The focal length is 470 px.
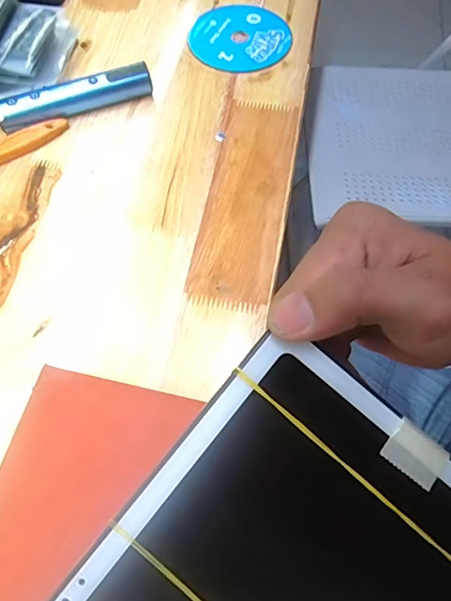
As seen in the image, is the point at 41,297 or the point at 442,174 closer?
the point at 41,297

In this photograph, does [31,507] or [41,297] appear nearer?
[31,507]

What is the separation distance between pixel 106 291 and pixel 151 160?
5.65 inches

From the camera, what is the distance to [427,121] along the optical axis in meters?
0.856

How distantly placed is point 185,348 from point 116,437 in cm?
8.2

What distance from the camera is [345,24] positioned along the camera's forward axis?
5.080ft

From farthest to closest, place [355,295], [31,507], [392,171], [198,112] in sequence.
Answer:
[392,171] > [198,112] > [31,507] > [355,295]

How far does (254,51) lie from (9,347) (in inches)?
15.66

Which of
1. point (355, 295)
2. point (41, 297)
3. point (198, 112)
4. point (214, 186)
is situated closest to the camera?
point (355, 295)

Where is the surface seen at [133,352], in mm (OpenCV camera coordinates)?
(-70, 40, 361)

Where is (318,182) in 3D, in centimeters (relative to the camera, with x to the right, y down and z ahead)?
(15.5, -19.7, 77.9)

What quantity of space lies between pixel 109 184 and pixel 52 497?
26.7 cm

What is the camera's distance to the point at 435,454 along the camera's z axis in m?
0.181

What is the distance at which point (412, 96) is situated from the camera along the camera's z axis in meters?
0.883

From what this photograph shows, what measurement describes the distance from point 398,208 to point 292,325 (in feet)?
2.173

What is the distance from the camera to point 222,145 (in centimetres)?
45.7

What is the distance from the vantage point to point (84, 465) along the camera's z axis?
32.0cm

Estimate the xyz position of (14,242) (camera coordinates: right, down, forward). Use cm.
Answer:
(-18.2, -5.0, 40.6)

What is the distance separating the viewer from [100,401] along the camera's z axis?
34.0cm

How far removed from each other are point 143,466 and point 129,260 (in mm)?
168

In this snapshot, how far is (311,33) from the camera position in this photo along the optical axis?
1.731ft

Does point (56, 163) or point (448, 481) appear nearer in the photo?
point (448, 481)

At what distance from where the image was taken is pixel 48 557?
29.2 cm
